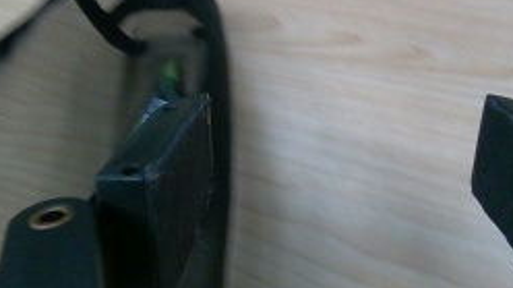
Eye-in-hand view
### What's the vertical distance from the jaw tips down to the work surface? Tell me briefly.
The fingertips are 3.7 inches off the work surface.

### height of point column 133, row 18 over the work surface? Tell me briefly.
Measured up from the work surface, point column 133, row 18 is at 0.8 inches.

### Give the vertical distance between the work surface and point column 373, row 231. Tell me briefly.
Relative to the work surface, the height of point column 373, row 231 is 0.0 inches.

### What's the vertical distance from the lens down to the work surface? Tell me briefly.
The lens's height over the work surface is 7.5 inches.

